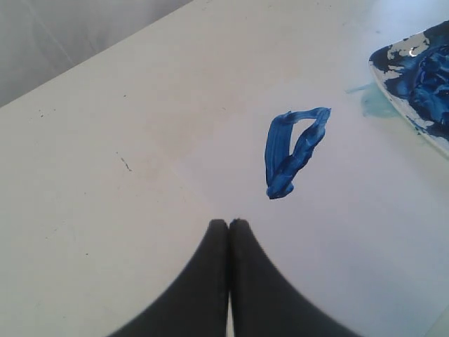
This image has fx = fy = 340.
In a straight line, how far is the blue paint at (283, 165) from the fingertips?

10.9 inches away.

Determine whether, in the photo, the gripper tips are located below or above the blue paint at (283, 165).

The gripper tips appear below the blue paint at (283, 165) in the photo.

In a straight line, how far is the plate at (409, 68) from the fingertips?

15.1 inches away.

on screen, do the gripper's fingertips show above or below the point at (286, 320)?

In the photo, the gripper's fingertips are above the point at (286, 320).

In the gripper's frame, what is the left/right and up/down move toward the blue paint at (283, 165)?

It's 2.6 inches right and 3.0 inches down in the gripper's frame.

